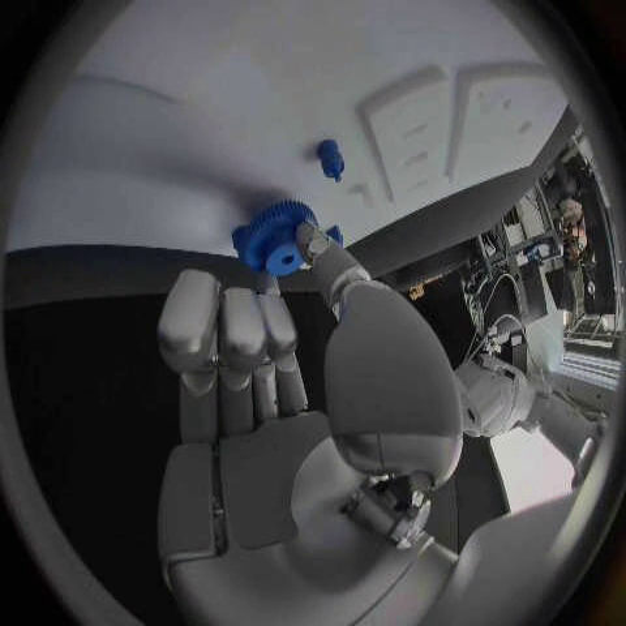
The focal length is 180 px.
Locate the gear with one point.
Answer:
(275, 238)

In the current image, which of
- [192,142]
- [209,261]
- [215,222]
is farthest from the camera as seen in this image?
[209,261]

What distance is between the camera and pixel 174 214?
96 millimetres

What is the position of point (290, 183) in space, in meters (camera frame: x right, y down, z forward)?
(-0.013, -0.073, 0.112)

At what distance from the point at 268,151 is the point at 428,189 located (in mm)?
163

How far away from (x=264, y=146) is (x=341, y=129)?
0.146 ft

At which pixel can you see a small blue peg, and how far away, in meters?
(329, 157), 0.086 meters

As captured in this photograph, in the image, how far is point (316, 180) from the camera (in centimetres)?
11.6

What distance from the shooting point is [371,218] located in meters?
0.187

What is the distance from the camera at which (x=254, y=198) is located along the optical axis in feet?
0.379

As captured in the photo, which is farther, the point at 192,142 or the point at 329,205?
the point at 329,205

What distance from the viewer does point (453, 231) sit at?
0.307 metres

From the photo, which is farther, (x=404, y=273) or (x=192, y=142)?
(x=404, y=273)

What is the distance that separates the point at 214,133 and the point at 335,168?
0.067m

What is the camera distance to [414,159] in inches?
3.97

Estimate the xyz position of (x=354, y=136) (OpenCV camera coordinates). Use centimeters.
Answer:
(2.8, -8.6, 8.5)

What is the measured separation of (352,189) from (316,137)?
0.062 m

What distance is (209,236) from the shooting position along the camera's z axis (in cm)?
13.5

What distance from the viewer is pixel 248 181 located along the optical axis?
99 millimetres
